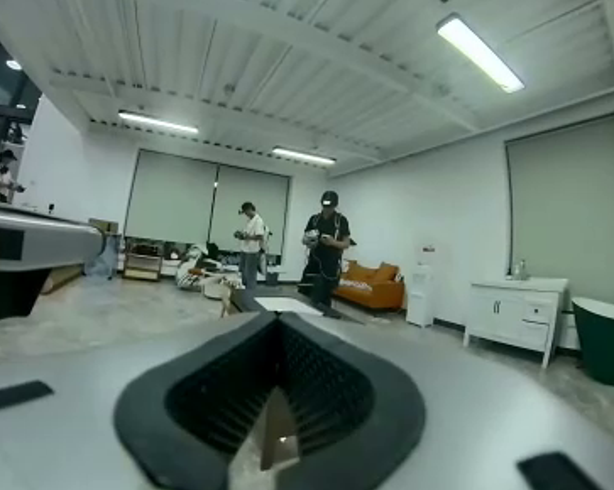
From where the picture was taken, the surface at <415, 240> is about 388.3 centimeters away.
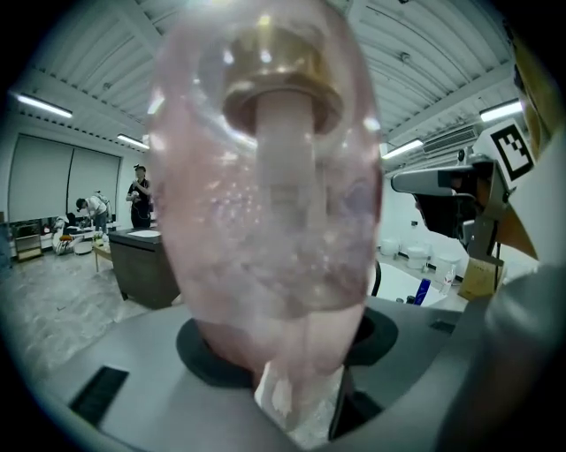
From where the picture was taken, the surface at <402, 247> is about 322.9 centimeters away.
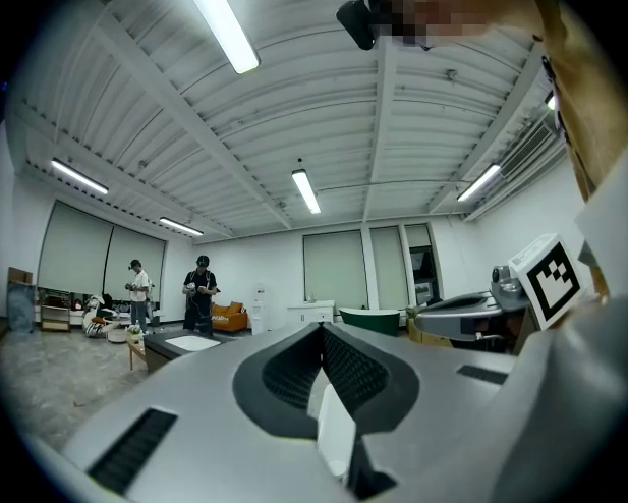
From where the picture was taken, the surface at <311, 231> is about 390.0 centimeters away.
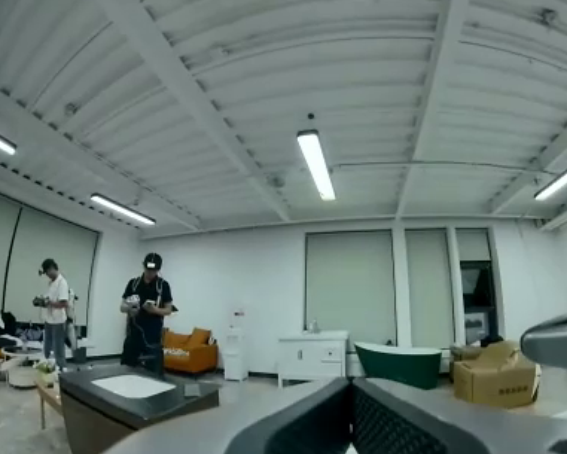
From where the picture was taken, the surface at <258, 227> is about 422.1 centimeters away.
